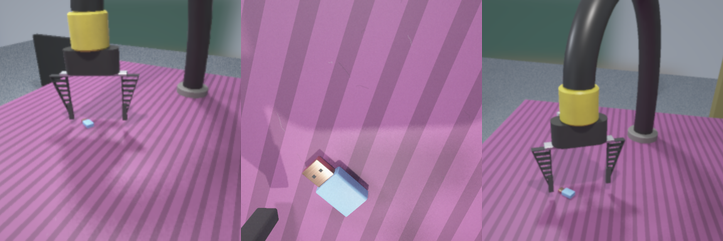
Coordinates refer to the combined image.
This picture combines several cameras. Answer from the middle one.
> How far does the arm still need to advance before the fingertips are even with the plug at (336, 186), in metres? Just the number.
0.010
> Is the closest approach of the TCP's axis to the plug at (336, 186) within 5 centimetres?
Yes
